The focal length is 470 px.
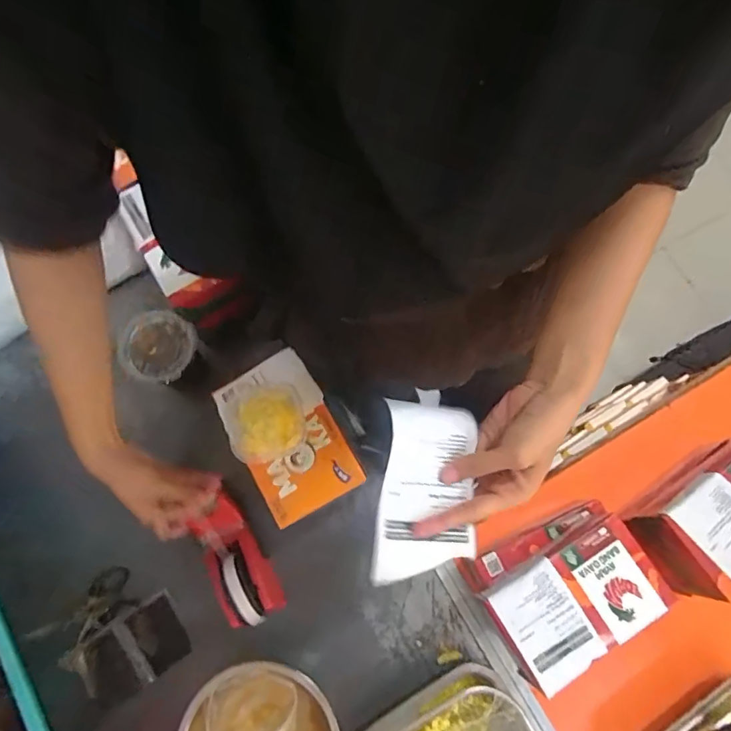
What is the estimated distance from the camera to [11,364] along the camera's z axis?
666 millimetres

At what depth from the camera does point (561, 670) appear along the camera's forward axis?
452 millimetres

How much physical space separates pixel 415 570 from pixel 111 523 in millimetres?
683

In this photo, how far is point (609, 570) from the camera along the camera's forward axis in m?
0.485

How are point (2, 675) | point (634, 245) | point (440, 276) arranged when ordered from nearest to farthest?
1. point (440, 276)
2. point (634, 245)
3. point (2, 675)

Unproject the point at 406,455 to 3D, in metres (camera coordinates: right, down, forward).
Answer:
(0.031, 0.072, 0.357)

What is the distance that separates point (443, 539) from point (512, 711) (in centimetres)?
29.9

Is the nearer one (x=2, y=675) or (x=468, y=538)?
(x=468, y=538)

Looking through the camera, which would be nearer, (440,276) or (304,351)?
(440,276)

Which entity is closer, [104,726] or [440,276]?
[440,276]

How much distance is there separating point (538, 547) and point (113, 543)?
713mm

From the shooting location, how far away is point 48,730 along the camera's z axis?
19.35 inches

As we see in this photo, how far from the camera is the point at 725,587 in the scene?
1.605 ft

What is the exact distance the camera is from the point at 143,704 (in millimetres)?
534

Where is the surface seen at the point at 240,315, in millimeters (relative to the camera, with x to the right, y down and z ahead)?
(-173, -64, 660)

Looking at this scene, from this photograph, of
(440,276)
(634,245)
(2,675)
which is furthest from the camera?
(2,675)

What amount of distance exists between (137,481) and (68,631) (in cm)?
24.2

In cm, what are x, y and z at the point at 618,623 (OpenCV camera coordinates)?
(26.6, 27.4, 47.3)

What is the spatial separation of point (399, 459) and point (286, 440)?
18.1cm

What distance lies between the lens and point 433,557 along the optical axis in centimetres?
35.5

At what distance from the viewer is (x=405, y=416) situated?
36.0cm

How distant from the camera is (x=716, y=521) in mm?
504

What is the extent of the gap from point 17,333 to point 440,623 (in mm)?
736
